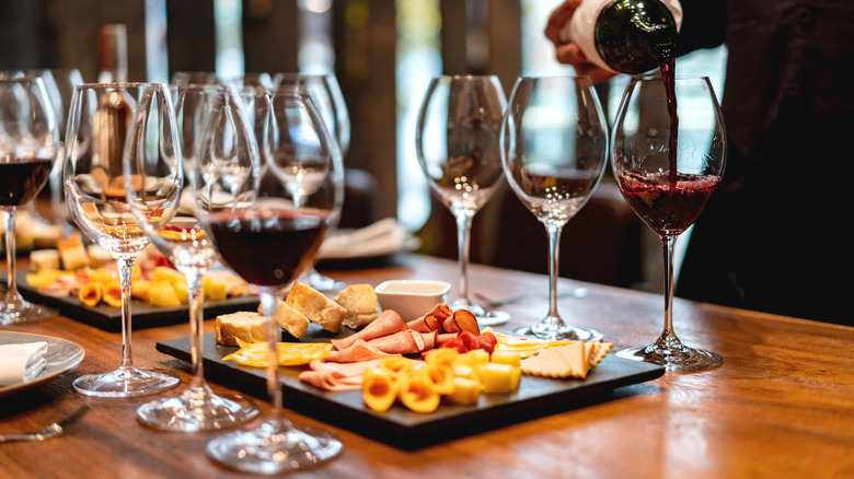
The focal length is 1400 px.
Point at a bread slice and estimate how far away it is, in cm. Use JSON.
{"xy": [315, 306], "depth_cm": 106.9}
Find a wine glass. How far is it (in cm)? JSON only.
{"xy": [273, 256], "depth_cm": 83.8}
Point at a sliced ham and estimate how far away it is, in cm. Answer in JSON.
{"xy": [336, 374], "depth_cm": 92.1}
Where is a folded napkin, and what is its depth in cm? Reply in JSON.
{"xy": [369, 241], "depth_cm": 156.5}
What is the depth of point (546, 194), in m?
1.129
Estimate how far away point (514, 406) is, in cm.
87.7
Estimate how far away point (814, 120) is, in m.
1.450
